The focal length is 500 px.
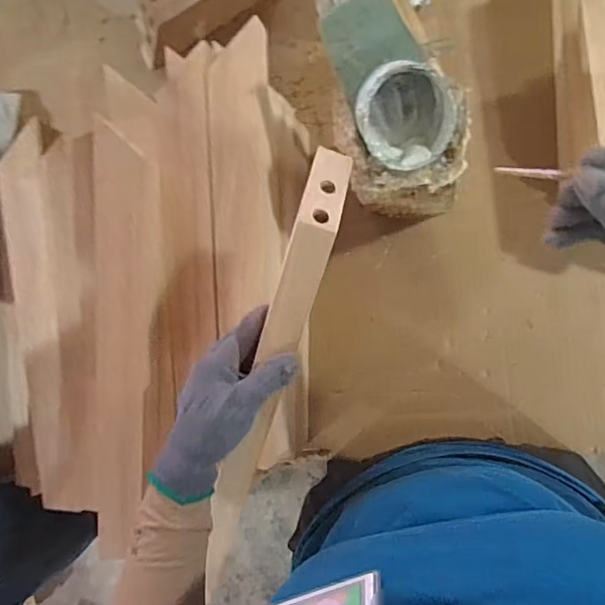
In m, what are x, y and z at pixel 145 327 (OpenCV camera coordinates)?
(-0.156, 0.029, 0.545)

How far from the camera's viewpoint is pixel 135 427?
533mm

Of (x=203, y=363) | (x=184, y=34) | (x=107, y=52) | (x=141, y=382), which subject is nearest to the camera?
(x=203, y=363)

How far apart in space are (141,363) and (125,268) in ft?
0.32

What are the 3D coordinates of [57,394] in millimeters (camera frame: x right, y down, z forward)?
(-285, 114, 635)

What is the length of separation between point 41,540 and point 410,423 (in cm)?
53.2

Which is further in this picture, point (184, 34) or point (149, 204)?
point (184, 34)

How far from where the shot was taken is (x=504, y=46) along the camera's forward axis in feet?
2.01

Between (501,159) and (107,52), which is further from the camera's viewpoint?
(107,52)

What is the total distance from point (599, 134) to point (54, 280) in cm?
61.2

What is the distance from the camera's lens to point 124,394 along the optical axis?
53.6 centimetres

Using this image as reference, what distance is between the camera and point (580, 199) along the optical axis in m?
0.30

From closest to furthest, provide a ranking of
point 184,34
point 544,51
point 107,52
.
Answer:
point 544,51 < point 184,34 < point 107,52

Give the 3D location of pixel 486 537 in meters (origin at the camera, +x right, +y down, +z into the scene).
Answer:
(0.107, 0.137, 0.269)

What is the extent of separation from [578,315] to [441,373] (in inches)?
6.86

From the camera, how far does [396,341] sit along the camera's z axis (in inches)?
24.48

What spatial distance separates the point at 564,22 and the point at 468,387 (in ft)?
1.36

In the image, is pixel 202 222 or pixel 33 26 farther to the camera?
pixel 33 26

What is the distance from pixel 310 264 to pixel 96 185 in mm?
295

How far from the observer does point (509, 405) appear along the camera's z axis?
22.70 inches

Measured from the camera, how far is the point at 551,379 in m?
0.57

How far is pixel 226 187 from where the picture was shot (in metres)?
0.55

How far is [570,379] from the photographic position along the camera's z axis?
563mm
